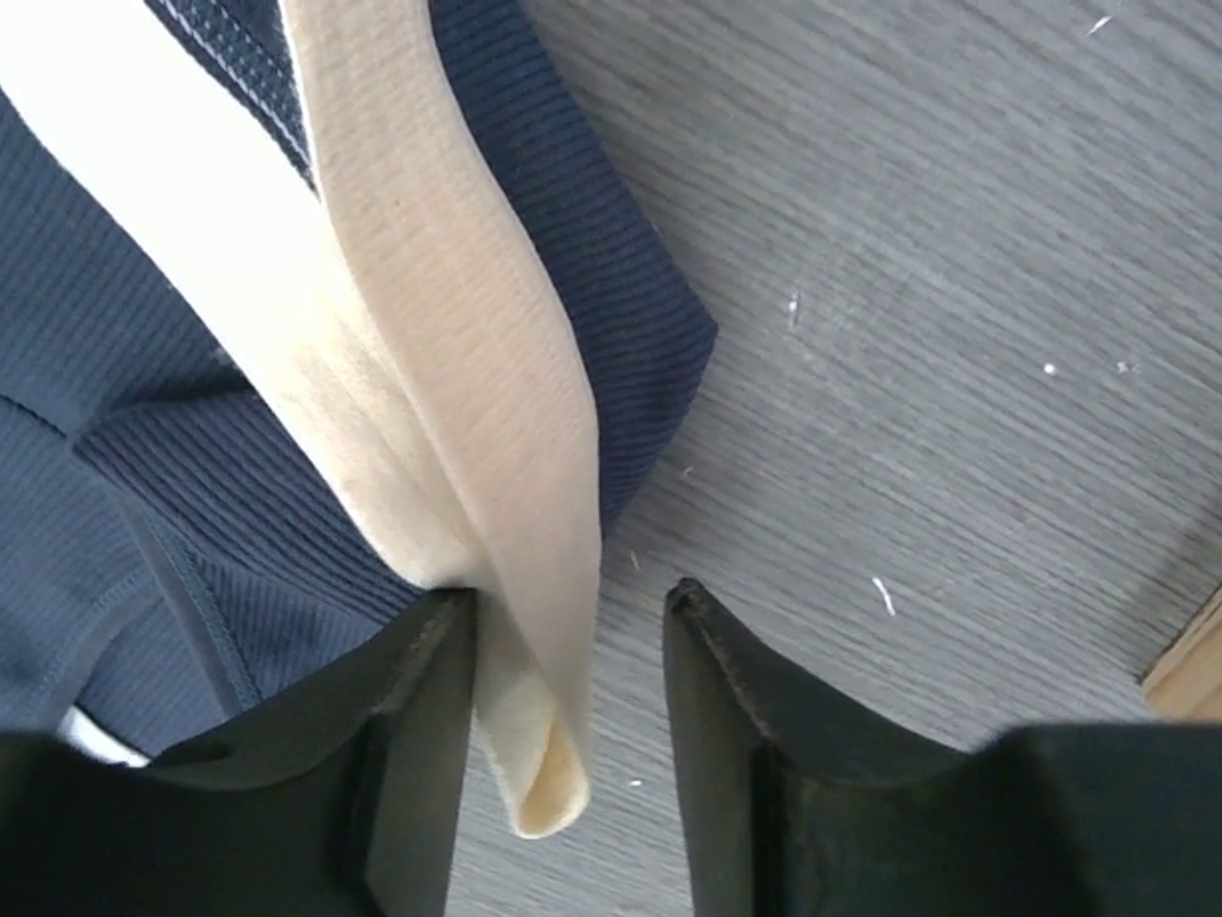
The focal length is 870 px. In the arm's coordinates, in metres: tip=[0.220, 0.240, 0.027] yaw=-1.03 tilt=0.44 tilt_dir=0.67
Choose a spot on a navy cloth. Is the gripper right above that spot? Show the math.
Navy cloth: pixel (48, 528)
Going straight down, the gripper lands at: (565, 595)
Offset right in the image ≈ -0.103 m
Offset up in the image ≈ 0.001 m
Image right, in the arm's axes = (cos(yaw), sin(yaw)) = (cos(-1.03), sin(-1.03)) = (0.515, -0.857)
Image up, in the arm's axes = (-sin(yaw), cos(yaw)) = (0.857, 0.515)
Move = offset right × image right + offset up × image up = -0.103 × (0.515, -0.857) + 0.001 × (0.857, 0.515) = (-0.052, 0.089) m
Goal = tip + move = (0.220, 0.240) + (-0.052, 0.089) = (0.168, 0.329) m
Length of the move = √((-0.052)² + 0.089²) = 0.103 m
Lined up (within 0.02 m)? 0.103 ≥ 0.02, so no
